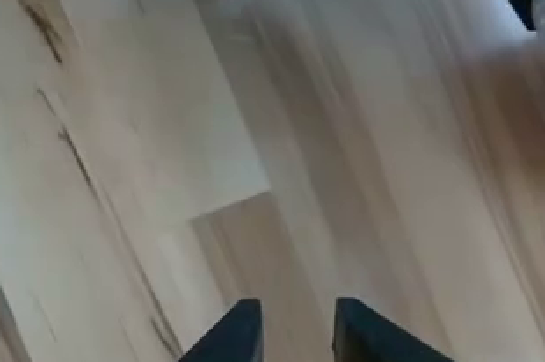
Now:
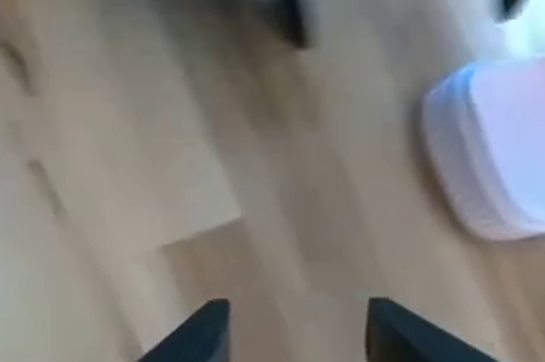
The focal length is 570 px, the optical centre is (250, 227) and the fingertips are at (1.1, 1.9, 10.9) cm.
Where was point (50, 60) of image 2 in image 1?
[78, 28]
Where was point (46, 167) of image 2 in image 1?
[72, 137]
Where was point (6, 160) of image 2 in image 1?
[36, 131]
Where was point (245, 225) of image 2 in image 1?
[273, 198]
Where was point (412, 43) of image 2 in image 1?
[446, 12]
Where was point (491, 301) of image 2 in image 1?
[521, 276]
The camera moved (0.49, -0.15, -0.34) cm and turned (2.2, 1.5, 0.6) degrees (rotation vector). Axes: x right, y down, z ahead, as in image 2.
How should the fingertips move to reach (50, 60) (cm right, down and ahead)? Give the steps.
Same point in image 1: (78, 28)
Lens distortion: small
Corrected for the turn = (78, 28) rotated by (-2.2, -1.5, -0.6) degrees = (62, 53)
Disparity in x = 62 - 50 = 12 px
Pixels from centre = 62 - 250 = -188 px
Depth = (focal length * move right - pixels from centre * move ahead) / disparity = (570 * 0.49 - (-188) * (-0.34)) / 12 = (279.3 - 63.92) / 12 = 215.38 / 12 = 17.9 cm
Right of the camera = (x - centre x) * depth / focal length = (50 - 250) * 17.9 / 570 = -6.3 cm
Down from the camera = (y - centre y) * depth / focal length = (60 - 227) * 17.9 / 570 = -5.2 cm
From the fingertips = (right, down, depth) - fingertips = (-6.3, -5.2, 17.9) - (1.1, 1.9, 10.9) = (-7.4, -7.1, 7.0) cm
If I closed now, would that point be between the fingertips? no
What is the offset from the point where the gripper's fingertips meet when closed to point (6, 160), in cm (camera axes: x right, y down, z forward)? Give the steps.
Same point in image 1: (36, 131)
Lens distortion: small, but the parallax is too slight for a reliable depth
Depth by eye ≈ 15.8 cm
Right of the camera = (x - centre x) * depth / focal length = (6 - 250) * 15.8 / 570 = -6.8 cm
Down from the camera = (y - centre y) * depth / focal length = (160 - 227) * 15.8 / 570 = -1.9 cm
From the fingertips = (right, down, depth) - fingertips = (-6.8, -1.9, 15.8) - (1.1, 1.9, 10.9) = (-7.9, -3.8, 4.9) cm
If I closed now, would that point be between the fingertips? no
